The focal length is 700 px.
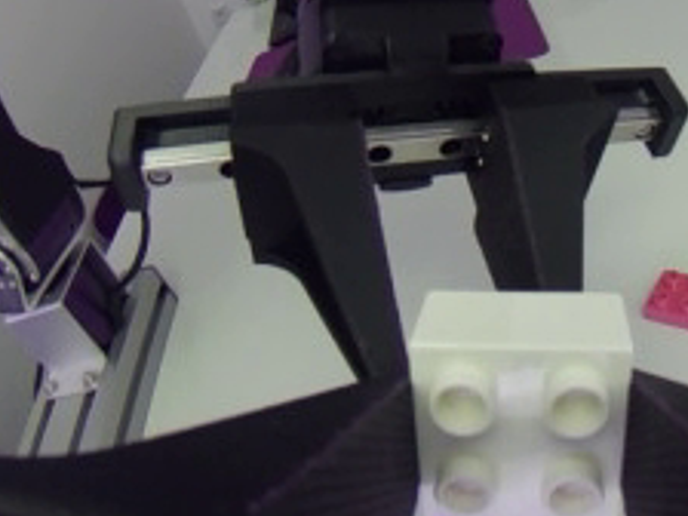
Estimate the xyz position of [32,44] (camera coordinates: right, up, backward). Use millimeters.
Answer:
(-919, 564, -1792)

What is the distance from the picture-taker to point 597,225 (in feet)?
1.39

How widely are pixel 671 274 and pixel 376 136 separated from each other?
24.4cm

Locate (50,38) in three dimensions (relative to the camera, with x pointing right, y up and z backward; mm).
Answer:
(-896, 603, -1865)

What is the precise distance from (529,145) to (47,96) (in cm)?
195.6

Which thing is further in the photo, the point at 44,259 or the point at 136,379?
the point at 136,379

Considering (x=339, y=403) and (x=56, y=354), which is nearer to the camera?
(x=339, y=403)

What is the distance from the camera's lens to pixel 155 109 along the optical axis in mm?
187

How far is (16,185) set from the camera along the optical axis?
1.297 feet

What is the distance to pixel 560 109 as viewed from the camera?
0.541ft

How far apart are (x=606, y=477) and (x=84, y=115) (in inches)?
83.06

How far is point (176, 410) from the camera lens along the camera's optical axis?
45.5 centimetres

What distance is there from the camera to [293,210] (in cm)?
15.8

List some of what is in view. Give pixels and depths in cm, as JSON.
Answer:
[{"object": "white brick", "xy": [517, 489], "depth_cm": 10.3}]

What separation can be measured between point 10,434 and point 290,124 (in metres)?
1.54

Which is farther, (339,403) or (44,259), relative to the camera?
(44,259)

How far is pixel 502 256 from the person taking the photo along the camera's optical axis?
0.594ft

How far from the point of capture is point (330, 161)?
0.518 ft
